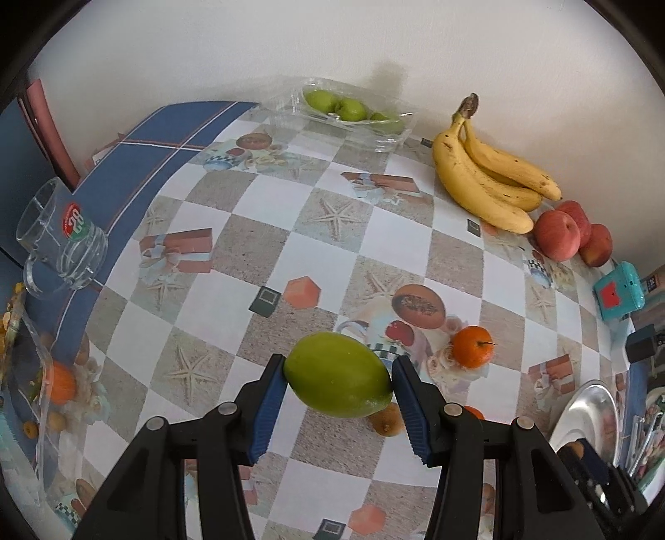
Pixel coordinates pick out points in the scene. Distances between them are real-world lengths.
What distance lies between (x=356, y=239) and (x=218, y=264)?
0.13 metres

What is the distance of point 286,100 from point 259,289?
282 millimetres

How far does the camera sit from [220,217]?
23.2 cm

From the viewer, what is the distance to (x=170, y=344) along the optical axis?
183mm

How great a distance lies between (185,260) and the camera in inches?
8.39

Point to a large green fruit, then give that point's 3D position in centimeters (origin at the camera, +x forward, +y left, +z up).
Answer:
(338,373), at (10.0, -0.1, -3.3)

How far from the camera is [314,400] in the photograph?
4.02 inches

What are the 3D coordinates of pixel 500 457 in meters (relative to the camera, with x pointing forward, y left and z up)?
(0.058, -0.053, -0.054)

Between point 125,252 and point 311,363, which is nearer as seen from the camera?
point 311,363

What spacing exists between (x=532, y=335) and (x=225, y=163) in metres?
0.41

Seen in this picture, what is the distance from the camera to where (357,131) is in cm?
23.8

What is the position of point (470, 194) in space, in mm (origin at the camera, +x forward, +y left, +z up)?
(255, -156, 115)

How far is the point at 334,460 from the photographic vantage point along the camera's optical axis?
0.16 metres

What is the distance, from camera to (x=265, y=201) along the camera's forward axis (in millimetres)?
244

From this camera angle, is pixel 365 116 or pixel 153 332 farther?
pixel 365 116

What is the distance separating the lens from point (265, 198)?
0.24 meters

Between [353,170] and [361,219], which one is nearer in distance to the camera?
[361,219]

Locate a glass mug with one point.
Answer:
(62, 241)

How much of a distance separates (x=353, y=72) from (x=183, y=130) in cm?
28.9
